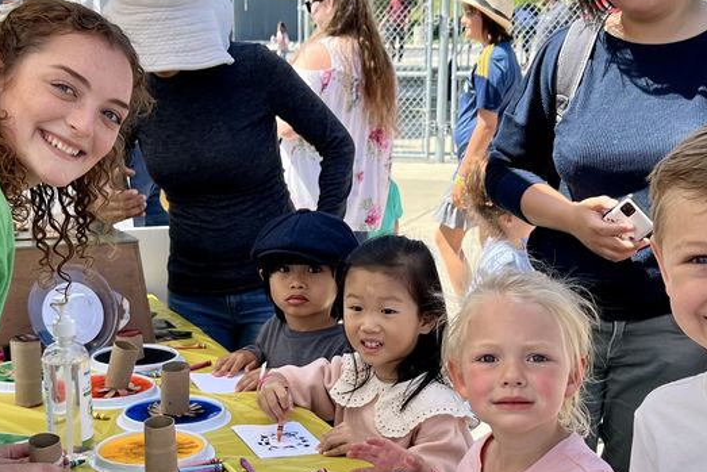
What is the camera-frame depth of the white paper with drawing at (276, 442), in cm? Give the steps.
Opposite edges: (243, 442), (316, 437)
Actual span across the view: about 17.7 cm
Span in pixels = sqrt((316 - 243)^2 + (442 - 437)^2) = 73 px
Focal length: about 1020 px
Depth = focal length * actual span / span in pixels = 1020 * 17.7 / 73 = 247.3 cm
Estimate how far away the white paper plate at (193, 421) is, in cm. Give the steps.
Opposite edges: (120, 413), (230, 413)
Actual span across the view: about 28.2 cm
Span in pixels = 230 - 120 = 110 px
Depth = focal length * actual span / span in pixels = 1020 * 28.2 / 110 = 261.5 cm
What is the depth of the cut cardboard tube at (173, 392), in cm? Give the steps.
Opposite edges: (175, 359), (175, 417)
Actual span across the view: about 14.6 cm
Span in pixels = 417 - 359 = 58 px
Depth = focal length * actual span / span in pixels = 1020 * 14.6 / 58 = 256.8 cm
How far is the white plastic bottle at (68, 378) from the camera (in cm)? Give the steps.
Opposite edges: (64, 294), (74, 463)
Actual span across the view: about 40.5 cm
Span in pixels = sqrt((74 - 64)^2 + (463 - 294)^2) = 169 px
Depth = focal length * actual span / span in pixels = 1020 * 40.5 / 169 = 244.4 cm
